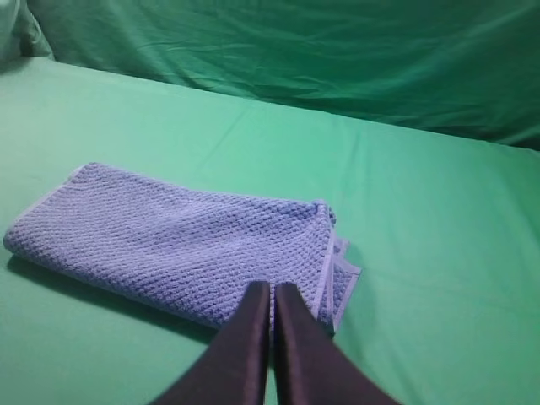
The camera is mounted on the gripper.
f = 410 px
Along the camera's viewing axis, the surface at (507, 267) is 51.9 cm out.
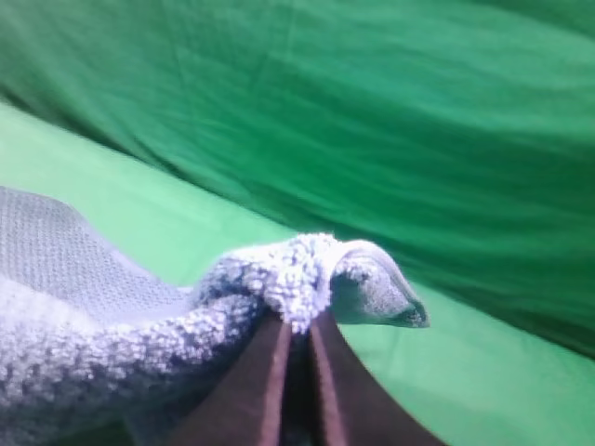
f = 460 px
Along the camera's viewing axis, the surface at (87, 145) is 62.3 cm out.
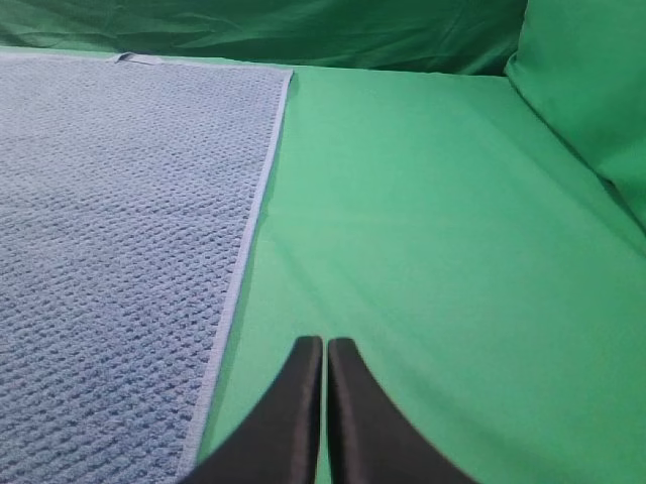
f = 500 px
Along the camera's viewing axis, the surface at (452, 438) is 24.5 cm out.
